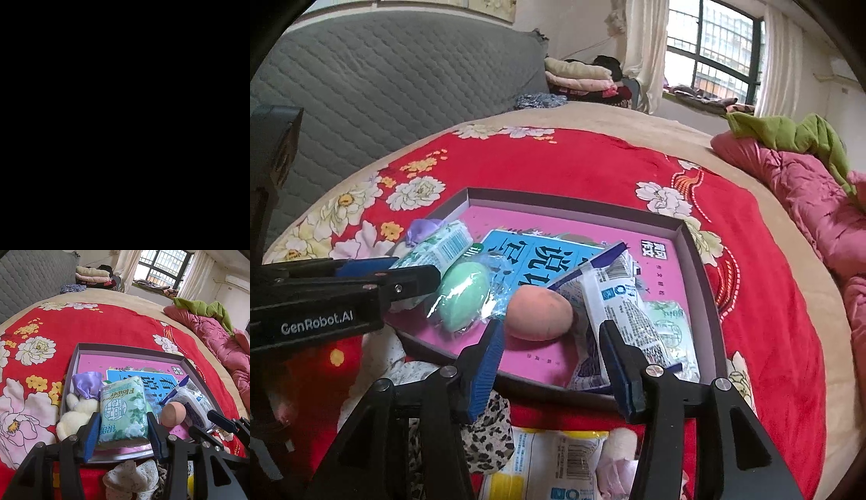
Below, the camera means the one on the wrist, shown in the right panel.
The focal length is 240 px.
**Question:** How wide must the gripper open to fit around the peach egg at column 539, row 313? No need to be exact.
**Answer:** 5cm

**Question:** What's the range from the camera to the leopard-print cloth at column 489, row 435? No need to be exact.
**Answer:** 11cm

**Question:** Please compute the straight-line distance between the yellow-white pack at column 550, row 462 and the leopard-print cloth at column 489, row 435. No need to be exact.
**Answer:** 4cm

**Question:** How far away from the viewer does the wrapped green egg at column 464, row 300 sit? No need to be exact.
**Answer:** 16cm

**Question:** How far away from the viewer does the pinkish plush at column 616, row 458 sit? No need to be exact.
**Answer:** 10cm

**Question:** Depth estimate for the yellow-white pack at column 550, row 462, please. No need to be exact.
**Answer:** 10cm

